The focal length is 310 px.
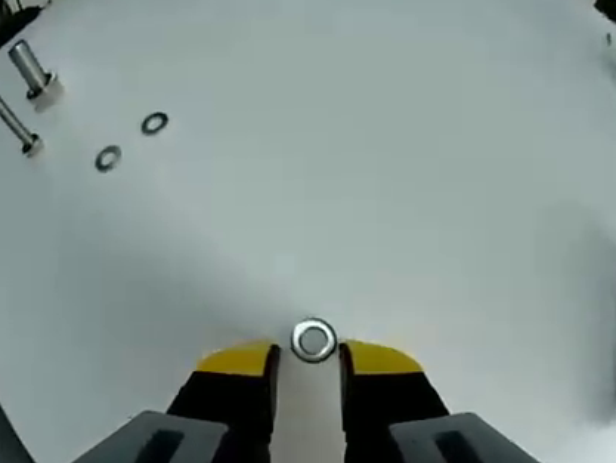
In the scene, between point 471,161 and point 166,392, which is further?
point 471,161

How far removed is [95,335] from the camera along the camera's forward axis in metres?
0.125

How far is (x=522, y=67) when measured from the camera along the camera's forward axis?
212 millimetres

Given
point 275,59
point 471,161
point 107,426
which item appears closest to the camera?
point 107,426

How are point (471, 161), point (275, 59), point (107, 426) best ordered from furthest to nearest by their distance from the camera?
point (275, 59)
point (471, 161)
point (107, 426)

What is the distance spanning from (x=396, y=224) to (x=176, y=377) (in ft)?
0.416

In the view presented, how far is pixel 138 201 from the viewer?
0.503 ft

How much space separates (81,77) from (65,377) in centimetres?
24.3

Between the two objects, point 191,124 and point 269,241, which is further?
point 191,124

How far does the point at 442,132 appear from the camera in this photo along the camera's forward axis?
174 millimetres

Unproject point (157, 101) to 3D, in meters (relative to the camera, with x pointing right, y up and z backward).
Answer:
(-0.103, 0.087, -0.183)

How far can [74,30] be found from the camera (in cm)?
24.3

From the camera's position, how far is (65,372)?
0.377ft

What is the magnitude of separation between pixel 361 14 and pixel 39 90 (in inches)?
11.65

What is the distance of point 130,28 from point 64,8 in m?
0.269

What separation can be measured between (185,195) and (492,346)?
0.571 feet

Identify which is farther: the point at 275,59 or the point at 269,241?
the point at 275,59

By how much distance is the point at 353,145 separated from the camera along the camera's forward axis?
168mm

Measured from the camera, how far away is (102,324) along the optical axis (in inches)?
5.00

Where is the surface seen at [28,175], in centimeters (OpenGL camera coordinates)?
(-20.7, 3.7, -16.0)

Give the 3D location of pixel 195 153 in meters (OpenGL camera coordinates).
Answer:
(-0.064, 0.044, -0.165)

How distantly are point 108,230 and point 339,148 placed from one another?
0.445 feet

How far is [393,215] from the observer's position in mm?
152
